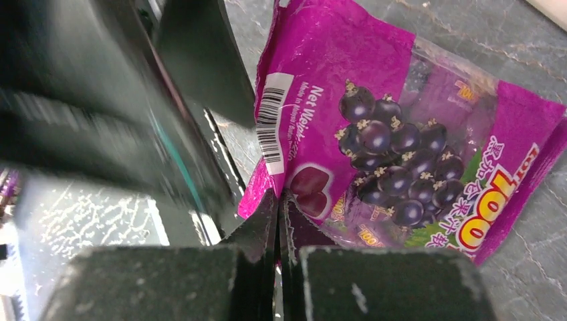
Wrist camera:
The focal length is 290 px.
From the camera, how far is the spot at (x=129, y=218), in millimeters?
Roughly 359 mm.

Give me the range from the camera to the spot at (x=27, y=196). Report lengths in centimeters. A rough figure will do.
Roughly 50 cm.

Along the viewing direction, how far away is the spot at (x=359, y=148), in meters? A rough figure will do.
Roughly 0.14 m.

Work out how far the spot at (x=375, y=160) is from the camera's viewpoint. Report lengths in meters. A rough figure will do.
Roughly 0.14 m.

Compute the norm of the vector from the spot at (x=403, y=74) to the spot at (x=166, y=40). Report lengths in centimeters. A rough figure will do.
Roughly 13 cm.

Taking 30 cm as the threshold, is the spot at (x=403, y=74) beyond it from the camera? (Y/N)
N.

